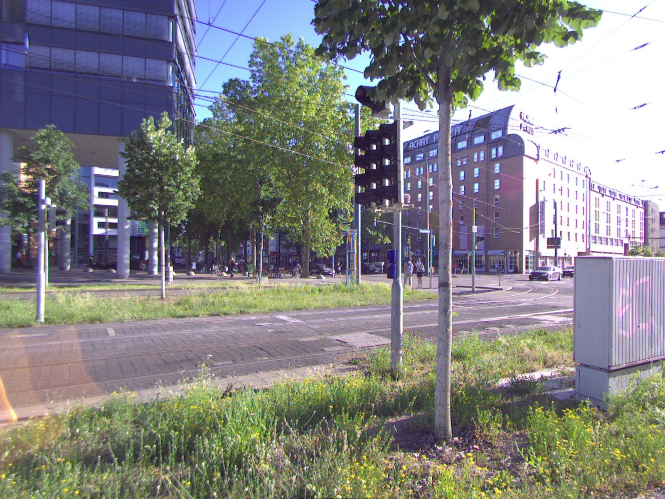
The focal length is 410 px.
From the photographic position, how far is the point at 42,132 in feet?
70.7

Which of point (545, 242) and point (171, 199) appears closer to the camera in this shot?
point (171, 199)

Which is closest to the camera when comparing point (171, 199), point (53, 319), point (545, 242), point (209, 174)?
point (53, 319)

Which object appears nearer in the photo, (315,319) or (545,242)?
(315,319)

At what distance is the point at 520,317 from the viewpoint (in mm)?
11602

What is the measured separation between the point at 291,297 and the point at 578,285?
1246 cm

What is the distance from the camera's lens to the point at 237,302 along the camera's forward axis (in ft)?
47.9

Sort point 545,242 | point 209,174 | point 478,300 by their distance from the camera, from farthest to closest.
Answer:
1. point 545,242
2. point 209,174
3. point 478,300

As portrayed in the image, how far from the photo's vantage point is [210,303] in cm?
1338

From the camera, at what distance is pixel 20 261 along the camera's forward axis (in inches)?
1353

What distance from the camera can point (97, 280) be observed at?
24.6 m

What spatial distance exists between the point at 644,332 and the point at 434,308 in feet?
30.3

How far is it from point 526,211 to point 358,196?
7123cm

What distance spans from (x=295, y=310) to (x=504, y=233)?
65341 mm

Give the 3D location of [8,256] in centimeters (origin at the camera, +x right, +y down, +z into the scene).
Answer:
(-2584, 56, 3344)

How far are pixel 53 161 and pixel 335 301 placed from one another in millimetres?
16966

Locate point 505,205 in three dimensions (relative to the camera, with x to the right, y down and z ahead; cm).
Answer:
(3006, -732, 7013)

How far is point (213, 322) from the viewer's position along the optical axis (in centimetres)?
1038

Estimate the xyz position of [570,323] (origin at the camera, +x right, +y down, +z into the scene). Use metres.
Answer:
(2.49, 0.74, 4.20)

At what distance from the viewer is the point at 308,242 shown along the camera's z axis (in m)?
38.2

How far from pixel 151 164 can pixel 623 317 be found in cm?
1408

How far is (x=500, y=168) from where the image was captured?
71145 mm

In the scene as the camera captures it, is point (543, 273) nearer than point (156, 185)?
No
